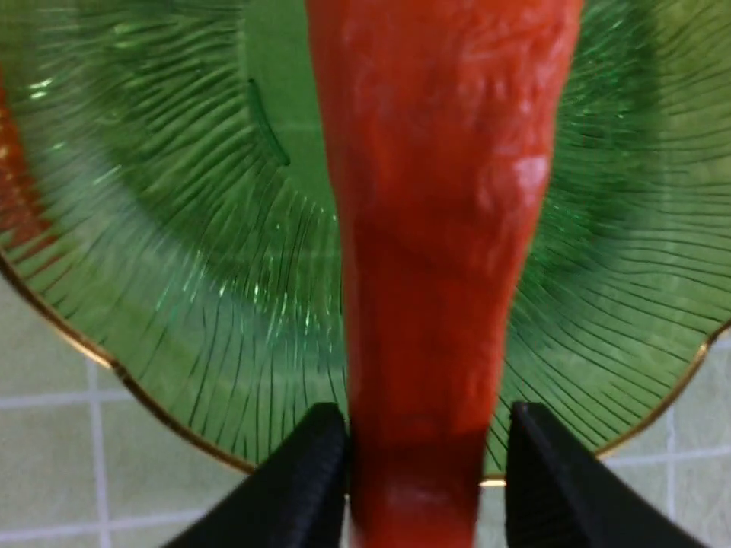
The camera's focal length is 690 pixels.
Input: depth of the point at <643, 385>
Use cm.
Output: 20 cm
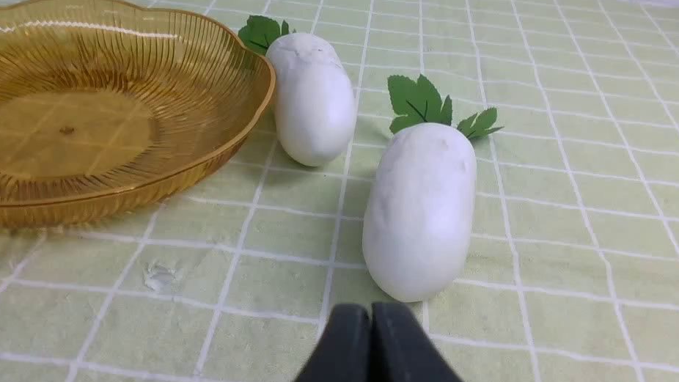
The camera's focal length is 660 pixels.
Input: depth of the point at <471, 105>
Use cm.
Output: 51 cm
